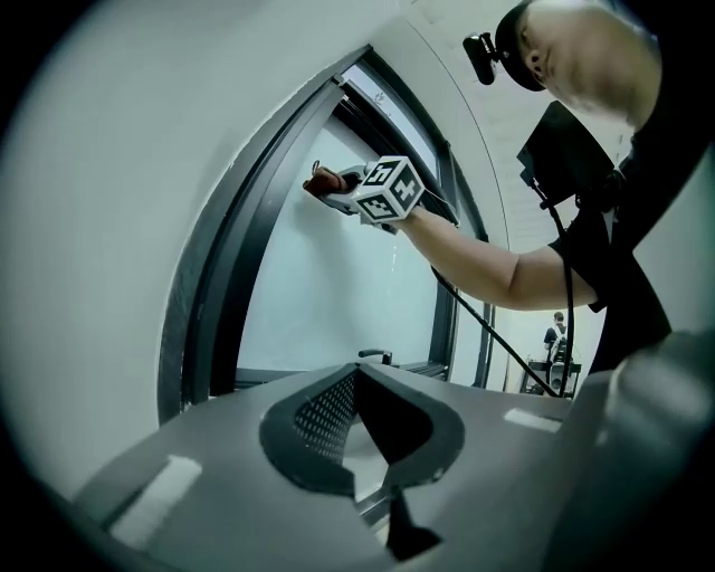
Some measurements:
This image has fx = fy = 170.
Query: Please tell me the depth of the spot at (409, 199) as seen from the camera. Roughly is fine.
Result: From where the picture was taken, the spot at (409, 199) is about 23 cm away.
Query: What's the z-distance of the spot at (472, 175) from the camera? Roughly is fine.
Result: The distance between the lens and the spot at (472, 175) is 140 cm.
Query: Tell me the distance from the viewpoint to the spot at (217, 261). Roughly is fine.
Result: From where the picture was taken, the spot at (217, 261) is about 18 cm away.
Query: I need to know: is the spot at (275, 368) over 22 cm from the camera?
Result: Yes.
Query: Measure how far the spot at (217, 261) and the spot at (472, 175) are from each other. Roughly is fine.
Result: The estimated distance from the spot at (472, 175) to the spot at (217, 261) is 215 cm.
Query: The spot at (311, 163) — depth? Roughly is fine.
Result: From the lens, the spot at (311, 163) is about 37 cm away.
